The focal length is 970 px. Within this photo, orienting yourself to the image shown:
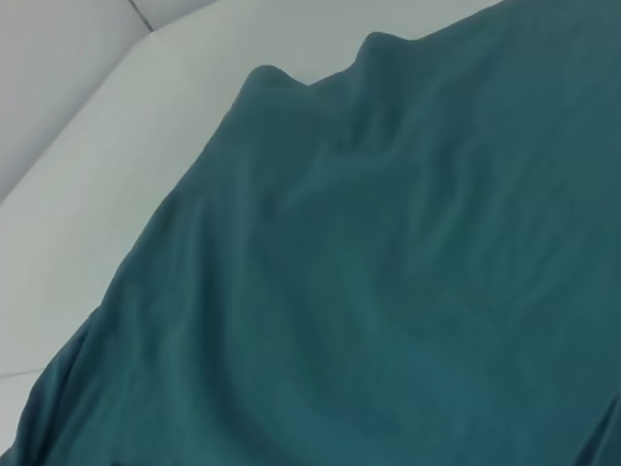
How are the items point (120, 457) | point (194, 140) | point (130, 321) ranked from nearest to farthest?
point (120, 457) → point (130, 321) → point (194, 140)

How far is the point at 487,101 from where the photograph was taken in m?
0.573

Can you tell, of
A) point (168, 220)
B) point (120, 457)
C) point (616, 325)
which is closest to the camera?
point (616, 325)

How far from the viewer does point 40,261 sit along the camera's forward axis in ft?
2.670

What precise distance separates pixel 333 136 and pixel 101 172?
329 mm

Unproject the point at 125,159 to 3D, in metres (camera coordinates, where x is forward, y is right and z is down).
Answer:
(0.889, -0.169, -0.067)

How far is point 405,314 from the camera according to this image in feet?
1.506

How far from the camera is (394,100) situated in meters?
0.639

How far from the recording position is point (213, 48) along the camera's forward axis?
990mm

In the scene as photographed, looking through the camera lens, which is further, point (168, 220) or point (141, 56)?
point (141, 56)

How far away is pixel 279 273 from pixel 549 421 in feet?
0.751

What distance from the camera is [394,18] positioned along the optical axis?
0.770 m

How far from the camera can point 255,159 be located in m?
0.685

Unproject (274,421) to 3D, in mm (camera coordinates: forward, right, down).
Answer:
(450, -17, 89)

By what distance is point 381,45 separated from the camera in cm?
69.1

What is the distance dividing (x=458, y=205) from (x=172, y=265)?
8.61 inches

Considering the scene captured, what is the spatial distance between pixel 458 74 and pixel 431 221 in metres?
0.145

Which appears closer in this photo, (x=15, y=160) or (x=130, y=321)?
(x=130, y=321)

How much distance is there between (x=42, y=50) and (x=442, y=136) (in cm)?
65.4

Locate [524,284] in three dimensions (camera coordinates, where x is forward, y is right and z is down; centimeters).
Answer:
(42.8, 9.4, 2.3)

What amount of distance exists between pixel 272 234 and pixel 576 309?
0.237 metres

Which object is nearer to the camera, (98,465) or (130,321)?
(98,465)

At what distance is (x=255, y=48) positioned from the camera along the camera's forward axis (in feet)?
3.005
